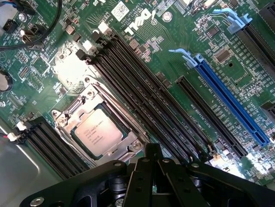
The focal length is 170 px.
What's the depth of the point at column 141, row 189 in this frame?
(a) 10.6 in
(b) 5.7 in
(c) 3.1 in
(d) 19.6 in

c

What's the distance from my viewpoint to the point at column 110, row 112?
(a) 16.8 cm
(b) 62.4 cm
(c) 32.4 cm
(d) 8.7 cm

a

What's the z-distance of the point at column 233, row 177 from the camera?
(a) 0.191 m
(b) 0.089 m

b

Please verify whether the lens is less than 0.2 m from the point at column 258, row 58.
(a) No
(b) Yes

b

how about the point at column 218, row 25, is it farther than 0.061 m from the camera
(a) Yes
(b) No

a

